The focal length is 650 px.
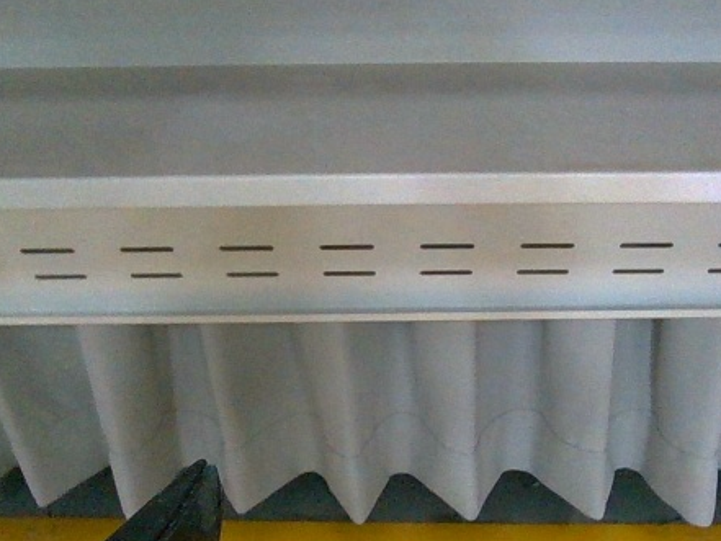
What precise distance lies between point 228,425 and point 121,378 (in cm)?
13.7

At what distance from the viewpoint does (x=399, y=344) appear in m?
0.734

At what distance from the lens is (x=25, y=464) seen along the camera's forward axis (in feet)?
2.347

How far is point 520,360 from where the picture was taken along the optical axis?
742mm

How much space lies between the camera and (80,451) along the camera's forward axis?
0.760 meters

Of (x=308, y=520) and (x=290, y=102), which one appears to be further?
(x=308, y=520)

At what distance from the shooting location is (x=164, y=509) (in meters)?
0.085

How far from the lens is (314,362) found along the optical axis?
2.417 feet

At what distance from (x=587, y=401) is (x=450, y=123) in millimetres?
369

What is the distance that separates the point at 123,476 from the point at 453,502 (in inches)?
14.12

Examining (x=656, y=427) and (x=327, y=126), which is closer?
(x=327, y=126)

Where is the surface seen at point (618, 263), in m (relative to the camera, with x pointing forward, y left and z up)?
(0.624, -0.253, 0.006)

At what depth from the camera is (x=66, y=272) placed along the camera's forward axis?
2.193 ft

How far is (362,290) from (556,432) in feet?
0.887

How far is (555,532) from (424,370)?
24.7 cm

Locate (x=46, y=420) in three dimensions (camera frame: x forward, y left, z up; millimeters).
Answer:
(735, 349, -169)

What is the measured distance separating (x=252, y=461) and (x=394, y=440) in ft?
0.538

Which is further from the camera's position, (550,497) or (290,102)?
(550,497)

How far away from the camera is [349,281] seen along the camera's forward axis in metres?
0.669

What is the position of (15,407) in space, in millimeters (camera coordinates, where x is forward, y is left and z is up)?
(739, 384, -154)

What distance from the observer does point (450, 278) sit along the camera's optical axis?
653 mm
